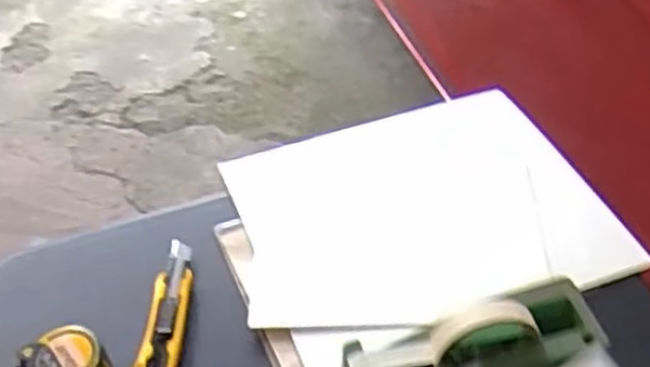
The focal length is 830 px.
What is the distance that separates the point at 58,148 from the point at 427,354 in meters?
1.680

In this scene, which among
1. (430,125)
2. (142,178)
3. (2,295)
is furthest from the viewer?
(142,178)

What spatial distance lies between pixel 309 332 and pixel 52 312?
9.75 inches

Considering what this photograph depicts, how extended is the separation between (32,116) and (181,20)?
55.5 cm

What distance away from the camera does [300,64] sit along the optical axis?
7.387ft

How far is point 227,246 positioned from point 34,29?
1.956 m

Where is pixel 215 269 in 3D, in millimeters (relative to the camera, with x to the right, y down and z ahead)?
(-107, 84, 817)

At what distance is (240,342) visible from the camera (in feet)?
2.443

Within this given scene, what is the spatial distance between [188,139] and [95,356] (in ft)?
4.686

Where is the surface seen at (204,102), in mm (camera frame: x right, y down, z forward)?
(-319, -215, 2209)

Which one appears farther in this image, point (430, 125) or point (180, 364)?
point (430, 125)

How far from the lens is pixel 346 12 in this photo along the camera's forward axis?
246.5 centimetres

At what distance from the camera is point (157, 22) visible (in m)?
2.511

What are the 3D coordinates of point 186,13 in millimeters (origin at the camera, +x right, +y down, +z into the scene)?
(-421, -517, 2536)

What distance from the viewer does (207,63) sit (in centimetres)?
228.4

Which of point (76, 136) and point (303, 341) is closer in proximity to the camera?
point (303, 341)

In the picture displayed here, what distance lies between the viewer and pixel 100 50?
2.461 m

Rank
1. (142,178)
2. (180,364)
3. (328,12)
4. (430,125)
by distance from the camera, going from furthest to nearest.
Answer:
(328,12) > (142,178) > (430,125) > (180,364)

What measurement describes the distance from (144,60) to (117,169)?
17.67 inches

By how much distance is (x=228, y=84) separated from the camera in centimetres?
223.8

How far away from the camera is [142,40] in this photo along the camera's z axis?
2387 mm

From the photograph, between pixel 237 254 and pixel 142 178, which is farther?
pixel 142 178

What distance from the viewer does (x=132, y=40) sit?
2414mm
